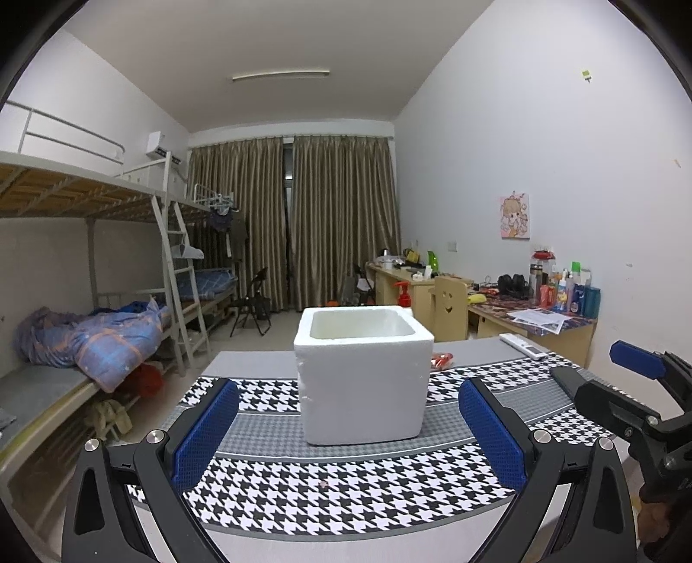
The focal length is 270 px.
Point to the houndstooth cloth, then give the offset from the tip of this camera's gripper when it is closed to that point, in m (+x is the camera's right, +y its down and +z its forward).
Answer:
(328, 497), offset (-0.023, 0.192, 0.117)

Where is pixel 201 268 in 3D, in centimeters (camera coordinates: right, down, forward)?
(-231.8, -51.8, 372.7)

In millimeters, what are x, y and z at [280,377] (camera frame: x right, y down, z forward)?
(-146, 163, 545)

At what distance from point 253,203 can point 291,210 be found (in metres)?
0.601

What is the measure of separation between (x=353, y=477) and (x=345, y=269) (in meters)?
3.810

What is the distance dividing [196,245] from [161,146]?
5.616 feet

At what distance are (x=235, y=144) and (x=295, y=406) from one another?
4.323 m

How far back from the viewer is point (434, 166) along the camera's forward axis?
259.4cm

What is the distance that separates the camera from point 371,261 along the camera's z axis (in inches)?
158.11

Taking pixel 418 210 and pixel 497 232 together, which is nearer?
pixel 497 232

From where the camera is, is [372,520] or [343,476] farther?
[343,476]

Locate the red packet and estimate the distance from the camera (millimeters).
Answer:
[441, 359], 568 millimeters

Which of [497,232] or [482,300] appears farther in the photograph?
[497,232]

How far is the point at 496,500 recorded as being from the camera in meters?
0.210

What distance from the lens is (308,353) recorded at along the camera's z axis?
12.10 inches

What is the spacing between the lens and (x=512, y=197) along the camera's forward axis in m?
1.464

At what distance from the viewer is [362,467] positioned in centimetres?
29.8

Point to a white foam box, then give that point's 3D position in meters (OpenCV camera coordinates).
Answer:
[363,372], at (0.018, 0.086, 0.317)

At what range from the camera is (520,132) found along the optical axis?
1.224 m

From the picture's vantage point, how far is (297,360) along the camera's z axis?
1.021 ft
